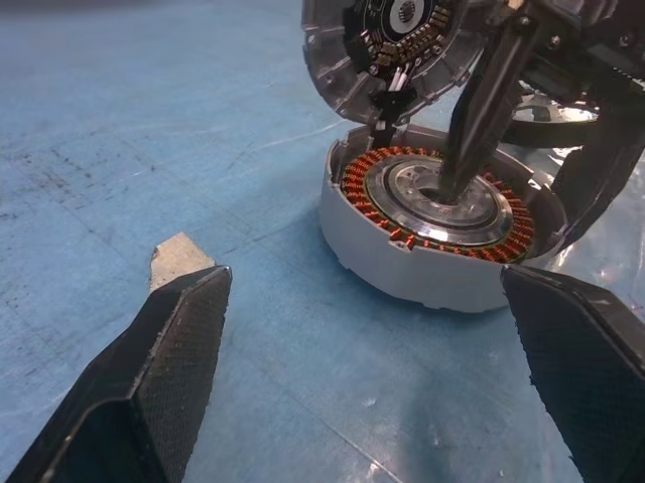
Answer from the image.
Prompt: How far off is the spot at (74, 209) from whoever took this picture in cm? Format: JSON
Response: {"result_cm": 15.7}

Prompt: ok so the spot at (154, 109) and the small white scrap seen at (176, 257), which one is further away from the camera in this shot
Format: JSON
Response: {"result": "spot at (154, 109)"}

Prompt: Is the spot at (180, 140) more distant from the camera than 50 cm? Format: JSON
Response: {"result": false}

